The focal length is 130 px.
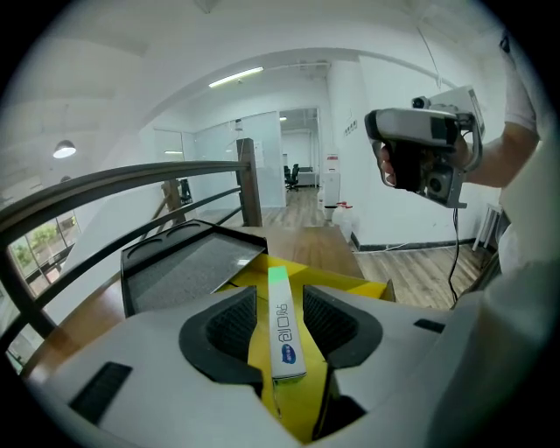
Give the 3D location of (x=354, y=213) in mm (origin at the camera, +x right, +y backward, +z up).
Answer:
(1102, -1827, 164)

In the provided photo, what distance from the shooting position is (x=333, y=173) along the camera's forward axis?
2574mm

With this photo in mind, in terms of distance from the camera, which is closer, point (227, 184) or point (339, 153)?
point (339, 153)

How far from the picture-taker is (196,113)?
120.02 inches

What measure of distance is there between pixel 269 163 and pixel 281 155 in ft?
1.275

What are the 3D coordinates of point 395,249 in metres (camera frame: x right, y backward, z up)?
(1.546, -1.438, -0.349)

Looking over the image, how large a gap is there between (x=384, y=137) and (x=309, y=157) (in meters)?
7.042

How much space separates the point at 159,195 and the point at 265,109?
3.565 meters

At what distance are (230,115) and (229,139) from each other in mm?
722

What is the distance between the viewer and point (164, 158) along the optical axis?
284.1cm

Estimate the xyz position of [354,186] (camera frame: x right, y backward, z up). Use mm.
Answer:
(1103, -1795, 559)

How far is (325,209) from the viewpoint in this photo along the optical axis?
2.786 metres

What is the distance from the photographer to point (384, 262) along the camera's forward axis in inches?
51.34

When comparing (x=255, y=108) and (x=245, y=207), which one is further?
(x=255, y=108)

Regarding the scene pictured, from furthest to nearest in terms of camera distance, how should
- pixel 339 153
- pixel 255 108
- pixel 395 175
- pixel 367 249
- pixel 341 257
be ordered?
pixel 255 108 → pixel 339 153 → pixel 367 249 → pixel 341 257 → pixel 395 175

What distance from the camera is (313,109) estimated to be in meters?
2.952

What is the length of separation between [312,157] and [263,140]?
3621 millimetres

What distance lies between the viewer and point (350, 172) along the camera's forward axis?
1.932 metres

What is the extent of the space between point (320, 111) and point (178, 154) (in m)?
4.225

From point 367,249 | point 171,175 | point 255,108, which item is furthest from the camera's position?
point 255,108

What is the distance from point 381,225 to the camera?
1.393 metres

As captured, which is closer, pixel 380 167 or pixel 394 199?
pixel 380 167

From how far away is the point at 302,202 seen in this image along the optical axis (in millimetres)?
4138
